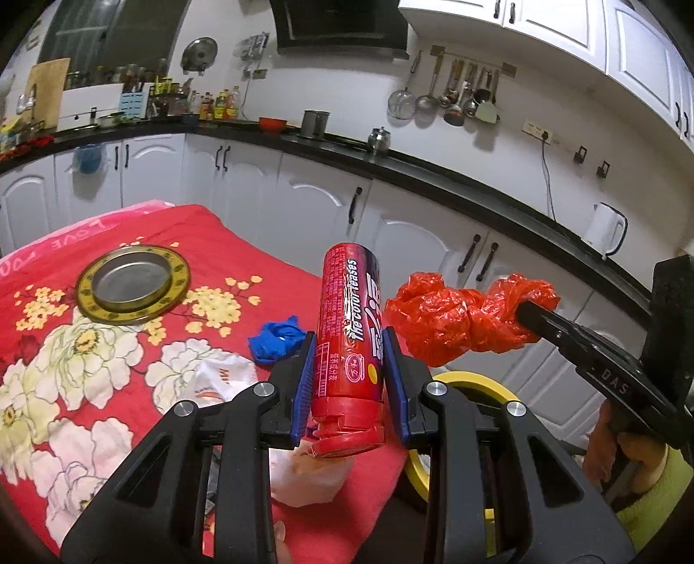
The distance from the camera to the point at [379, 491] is 18.8cm.
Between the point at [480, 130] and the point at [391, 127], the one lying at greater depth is the point at [391, 127].
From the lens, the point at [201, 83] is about 144.6cm away.
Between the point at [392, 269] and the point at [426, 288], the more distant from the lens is the point at [392, 269].
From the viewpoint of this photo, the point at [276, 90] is 144.4cm away.
